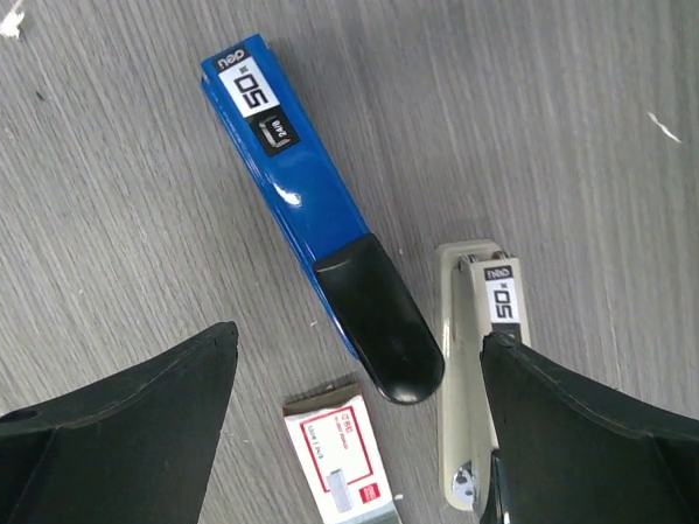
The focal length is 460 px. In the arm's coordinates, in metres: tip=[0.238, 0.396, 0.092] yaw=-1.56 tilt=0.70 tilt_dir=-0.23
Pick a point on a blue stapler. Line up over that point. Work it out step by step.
Blue stapler: at (360, 286)
Where the gripper would land: (352, 326)
Error right in the image ≈ 0.002 m
Error up in the image ≈ 0.013 m
Image right, in the arm's axes = (cos(yaw), sin(yaw)) = (cos(-1.56), sin(-1.56)) = (0.011, -1.000)
Image up, in the arm's axes = (-sin(yaw), cos(yaw)) = (1.000, 0.011)
Move = error right × image right + error up × image up = 0.002 × (0.011, -1.000) + 0.013 × (1.000, 0.011) = (0.013, -0.002) m
New position = tip + move = (0.238, 0.396) + (0.013, -0.002) = (0.251, 0.394) m
Distance to move = √(0.013² + (-0.002)²) = 0.013 m
Lined up already (within 0.02 m)? 0.013 < 0.02, so yes
